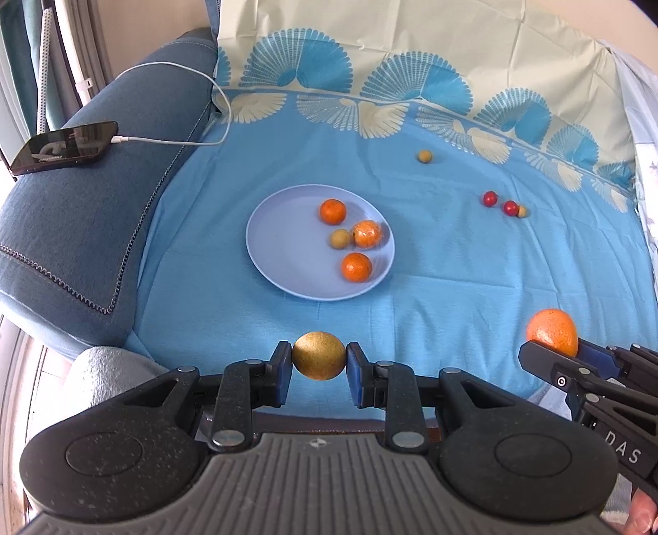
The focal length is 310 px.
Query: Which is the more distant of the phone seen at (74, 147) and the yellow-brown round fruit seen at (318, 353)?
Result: That's the phone.
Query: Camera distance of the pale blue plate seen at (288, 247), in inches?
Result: Looks like 16.1 in.
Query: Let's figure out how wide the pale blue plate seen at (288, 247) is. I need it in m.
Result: About 0.198 m.
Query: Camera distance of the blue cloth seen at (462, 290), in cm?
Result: The camera is 40.4 cm from the blue cloth seen at (462, 290).
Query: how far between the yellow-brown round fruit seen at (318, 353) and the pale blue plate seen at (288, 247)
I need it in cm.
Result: The distance is about 28.9 cm.
